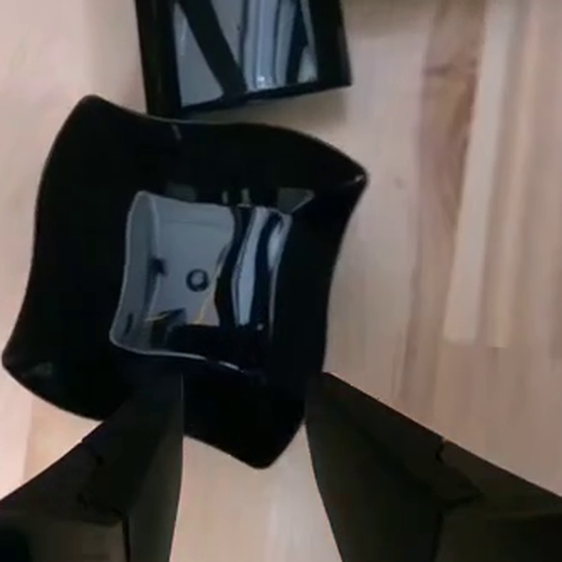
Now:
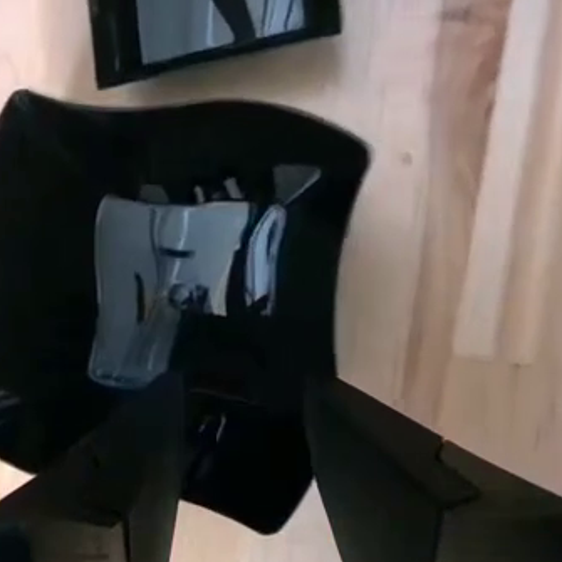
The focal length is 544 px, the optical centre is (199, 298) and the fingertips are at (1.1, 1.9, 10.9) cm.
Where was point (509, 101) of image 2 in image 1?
[480, 138]
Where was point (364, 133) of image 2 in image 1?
[364, 160]
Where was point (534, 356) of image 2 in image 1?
[508, 342]
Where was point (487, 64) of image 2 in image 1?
[462, 110]
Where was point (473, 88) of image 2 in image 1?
[452, 128]
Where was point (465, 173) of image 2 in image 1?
[448, 194]
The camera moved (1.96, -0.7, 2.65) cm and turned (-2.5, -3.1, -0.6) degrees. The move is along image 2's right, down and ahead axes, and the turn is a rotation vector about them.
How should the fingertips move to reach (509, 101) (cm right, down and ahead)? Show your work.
Match in image 1: (480, 138)
Lens distortion: small
Without the rotation = (480, 138) rotated by (2.5, 3.1, 0.6) degrees = (525, 110)
Disparity in x = 525 - 509 = 16 px
Pixels from centre = 525 - 199 = 326 px
Depth = (focal length × move right - pixels from centre × move ahead) / disparity = (544 × 1.96 - 326 × 2.65) / 16 = (1066.24 - 863.9) / 16 = 202.34 / 16 = 12.6 cm
Right of the camera = (x - centre x) × depth / focal length = (509 - 199) × 12.6 / 544 = 7.2 cm
Down from the camera = (y - centre y) × depth / focal length = (101 - 298) × 12.6 / 544 = -4.6 cm
From the fingertips = (right, down, depth) - fingertips = (7.2, -4.6, 12.6) - (1.1, 1.9, 10.9) = (6.1, -6.5, 1.7) cm
Would the fingertips close on that exact spot? no
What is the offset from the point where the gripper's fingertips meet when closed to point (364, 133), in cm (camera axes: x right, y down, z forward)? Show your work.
Match in image 1: (364, 160)
Lens distortion: small
Without the rotation = (364, 160) rotated by (2.5, 3.1, 0.6) degrees = (401, 134)
Disparity in x = 401 - 364 = 37 px
Pixels from centre = 401 - 199 = 202 px
Depth = (focal length × move right - pixels from centre × move ahead) / disparity = (544 × 1.96 - 202 × 2.65) / 37 = (1066.24 - 535.3) / 37 = 530.94 / 37 = 14.3 cm
Right of the camera = (x - centre x) × depth / focal length = (364 - 199) × 14.3 / 544 = 4.3 cm
Down from the camera = (y - centre y) × depth / focal length = (133 - 298) × 14.3 / 544 = -4.3 cm
From the fingertips = (right, down, depth) - fingertips = (4.3, -4.3, 14.3) - (1.1, 1.9, 10.9) = (3.2, -6.2, 3.4) cm
Would the fingertips close on that exact spot? no
